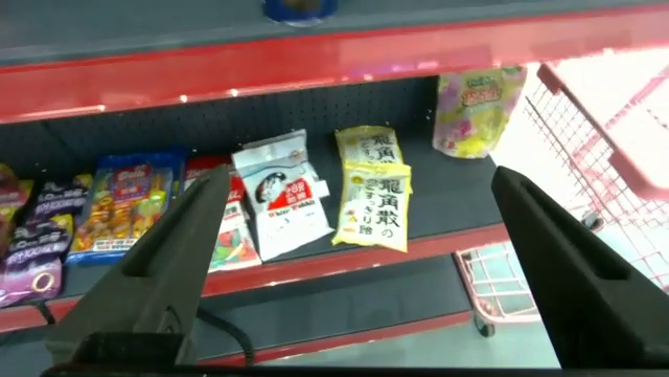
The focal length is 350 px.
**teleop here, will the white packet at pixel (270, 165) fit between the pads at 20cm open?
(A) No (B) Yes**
B

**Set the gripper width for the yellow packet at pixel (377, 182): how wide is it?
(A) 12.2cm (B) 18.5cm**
A

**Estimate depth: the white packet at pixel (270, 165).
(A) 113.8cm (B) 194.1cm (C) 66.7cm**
C

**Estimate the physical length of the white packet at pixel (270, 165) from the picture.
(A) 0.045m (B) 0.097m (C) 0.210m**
C

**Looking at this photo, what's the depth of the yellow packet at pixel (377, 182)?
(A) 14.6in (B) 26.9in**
B

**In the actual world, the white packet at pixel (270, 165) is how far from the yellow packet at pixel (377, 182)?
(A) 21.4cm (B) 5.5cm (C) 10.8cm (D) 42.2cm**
A

